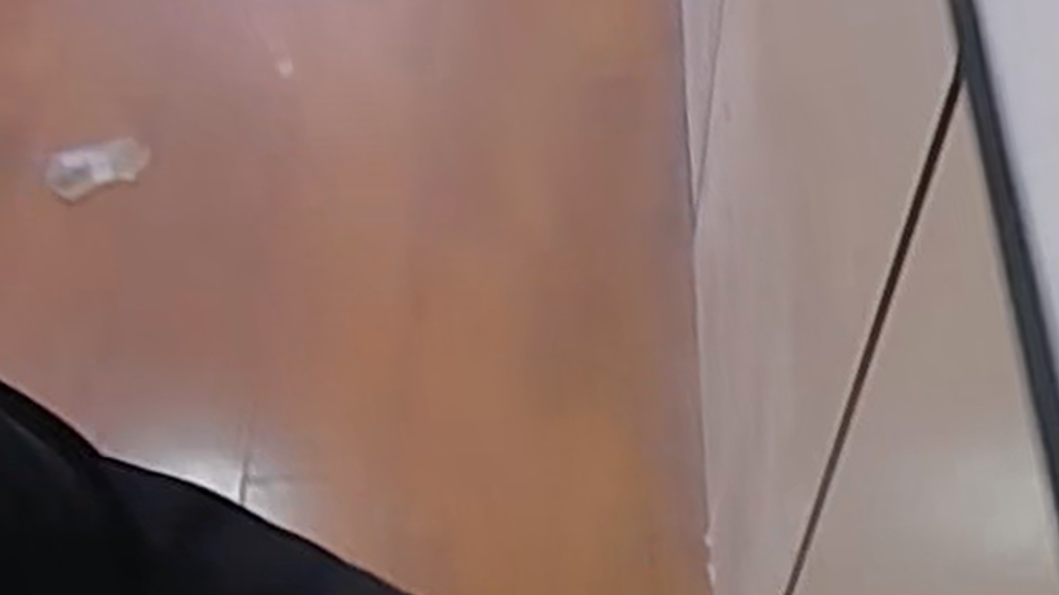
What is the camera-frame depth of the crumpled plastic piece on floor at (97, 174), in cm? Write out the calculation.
Edges: (45, 183), (148, 147)
Actual size parallel to the image plane ≈ 12.2 cm
Apparent size = √((148 − 45)² + (183 − 147)²) = 109 px
Focal length ≈ 1310 px
Distance from the camera = focal length × actual size / apparent size = 1310 × 12.2 / 109 = 146.6 cm
